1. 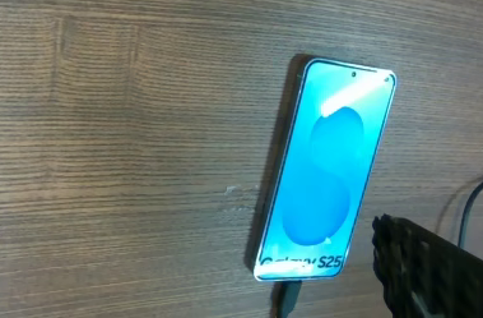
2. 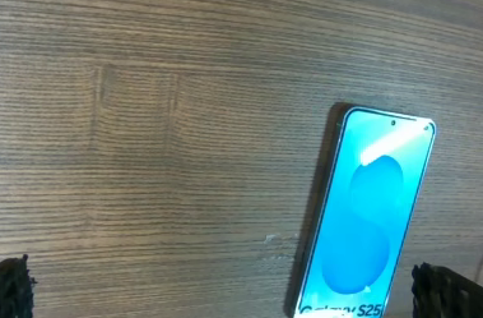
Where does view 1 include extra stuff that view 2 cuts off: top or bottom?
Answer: bottom
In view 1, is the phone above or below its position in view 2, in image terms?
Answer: above
